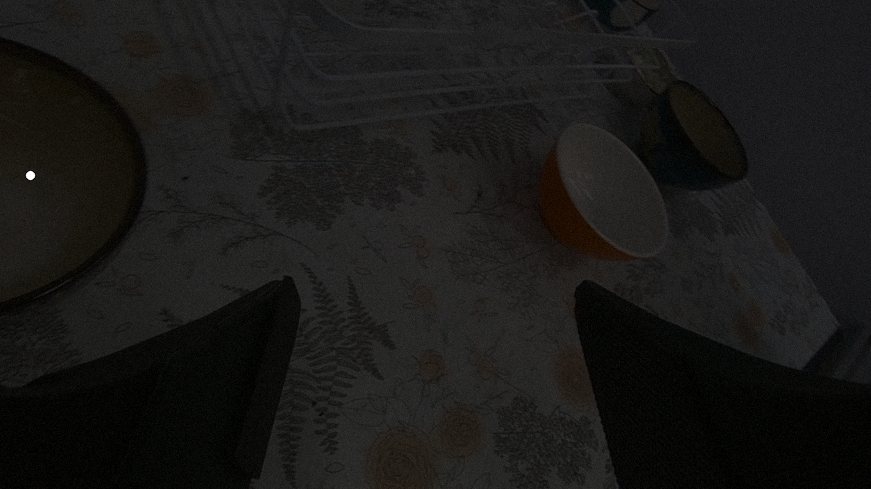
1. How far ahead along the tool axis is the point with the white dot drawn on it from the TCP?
6.6 centimetres
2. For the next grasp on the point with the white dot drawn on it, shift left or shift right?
Left
